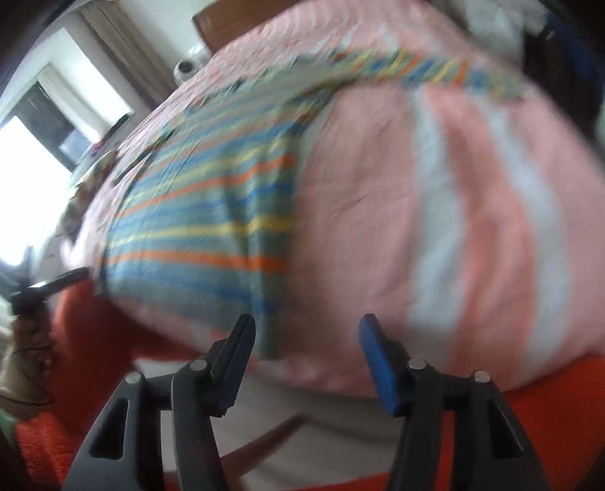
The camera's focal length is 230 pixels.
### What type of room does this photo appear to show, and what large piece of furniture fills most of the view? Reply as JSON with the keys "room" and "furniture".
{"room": "bedroom", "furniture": "bed"}

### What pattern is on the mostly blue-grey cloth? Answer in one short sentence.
It has stripes in colours such as orange, yellow and blue.

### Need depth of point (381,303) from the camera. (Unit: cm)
About 12.8 cm.

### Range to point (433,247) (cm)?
About 12.4 cm from the camera.

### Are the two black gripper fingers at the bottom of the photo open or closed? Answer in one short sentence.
The gripper fingers are open, with a gap between them.

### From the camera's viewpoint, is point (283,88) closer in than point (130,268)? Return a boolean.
False

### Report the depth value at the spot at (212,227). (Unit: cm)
The camera is 19.4 cm from the spot at (212,227).

